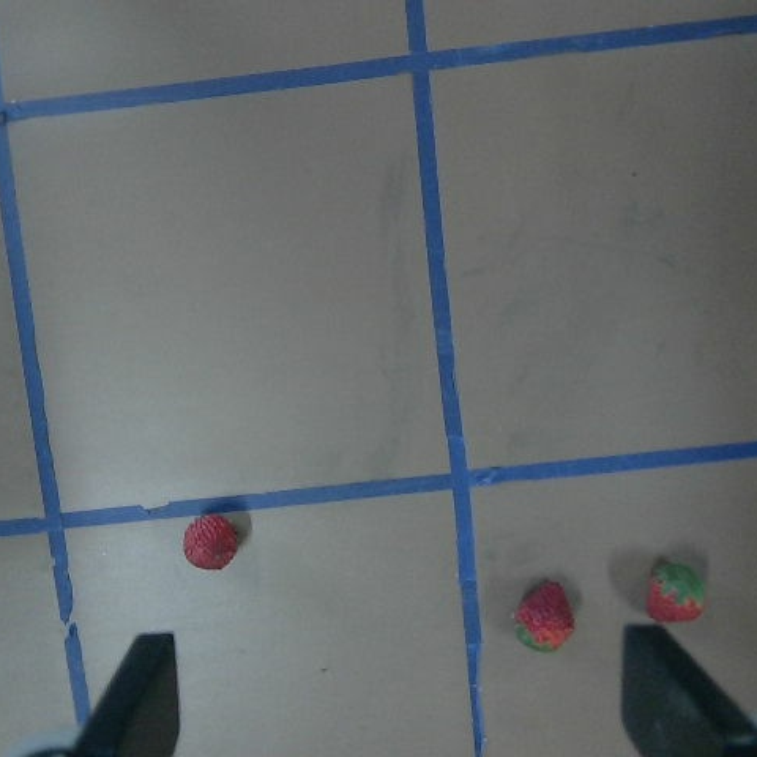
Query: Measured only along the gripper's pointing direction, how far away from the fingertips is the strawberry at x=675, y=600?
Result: roughly 24.4 cm
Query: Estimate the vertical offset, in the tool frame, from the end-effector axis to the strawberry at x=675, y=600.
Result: down: 9.1 cm
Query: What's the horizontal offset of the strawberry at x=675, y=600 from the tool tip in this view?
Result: right: 17.4 cm
